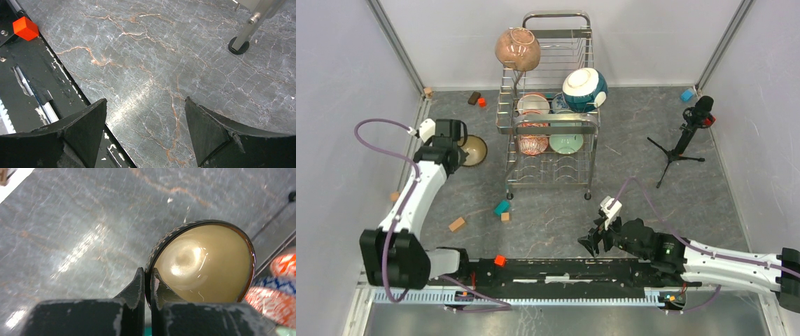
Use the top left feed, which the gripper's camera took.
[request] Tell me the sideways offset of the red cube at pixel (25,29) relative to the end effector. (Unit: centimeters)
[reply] 20.8 cm left
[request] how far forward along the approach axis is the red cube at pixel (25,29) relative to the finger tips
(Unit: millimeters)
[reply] 155 mm
